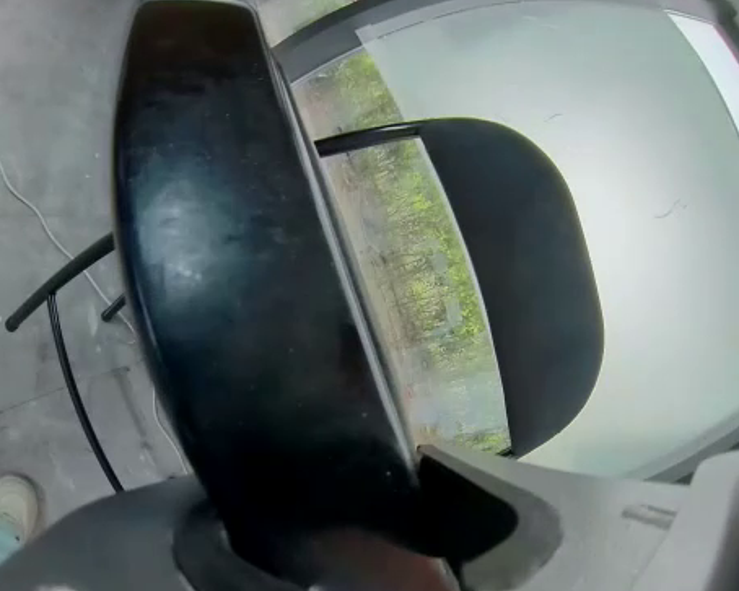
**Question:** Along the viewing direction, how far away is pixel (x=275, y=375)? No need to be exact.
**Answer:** approximately 0.06 m

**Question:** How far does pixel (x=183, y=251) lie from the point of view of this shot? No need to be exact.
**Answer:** approximately 0.06 m

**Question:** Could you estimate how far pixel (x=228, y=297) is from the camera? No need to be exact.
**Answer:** approximately 0.06 m

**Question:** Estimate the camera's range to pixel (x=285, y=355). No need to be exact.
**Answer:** approximately 0.06 m

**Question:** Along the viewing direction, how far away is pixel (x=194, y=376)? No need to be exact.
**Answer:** approximately 0.06 m

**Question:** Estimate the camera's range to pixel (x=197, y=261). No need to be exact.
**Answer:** approximately 0.06 m

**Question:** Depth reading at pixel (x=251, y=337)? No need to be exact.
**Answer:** approximately 0.06 m

